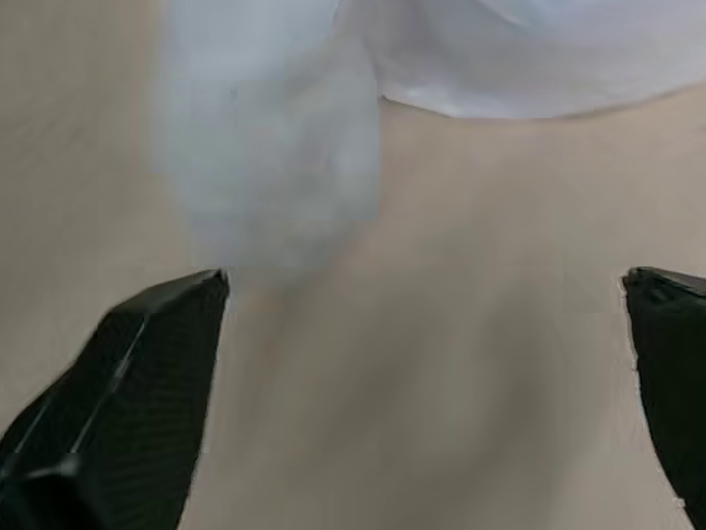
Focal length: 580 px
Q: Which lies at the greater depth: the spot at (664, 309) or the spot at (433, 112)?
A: Farther: the spot at (433, 112)
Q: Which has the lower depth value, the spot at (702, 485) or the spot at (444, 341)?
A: The spot at (702, 485) sits closer.
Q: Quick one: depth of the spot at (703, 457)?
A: 7.3 cm from the camera.
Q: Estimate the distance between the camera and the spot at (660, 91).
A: Approximately 19.8 cm.
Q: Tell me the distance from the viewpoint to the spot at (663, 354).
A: The depth is 8.4 cm.
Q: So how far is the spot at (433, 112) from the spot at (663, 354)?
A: Around 12.6 cm.
